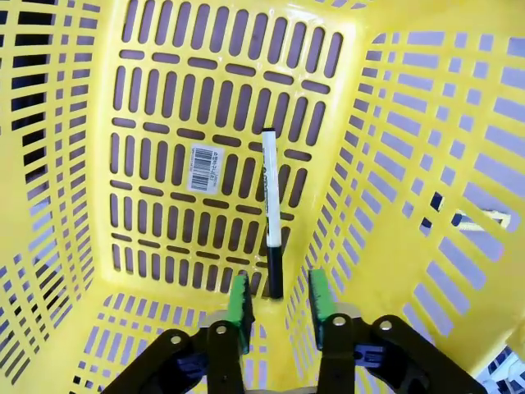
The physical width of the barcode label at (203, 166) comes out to 24mm.
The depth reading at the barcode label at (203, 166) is 228mm.
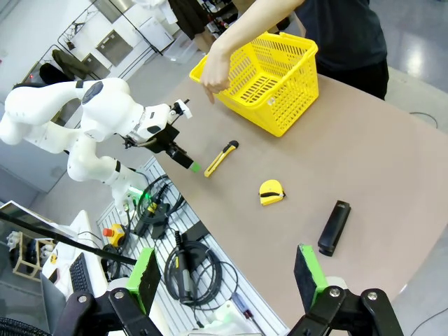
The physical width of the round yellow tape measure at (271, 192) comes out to 64mm.
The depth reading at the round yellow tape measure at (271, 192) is 624mm.
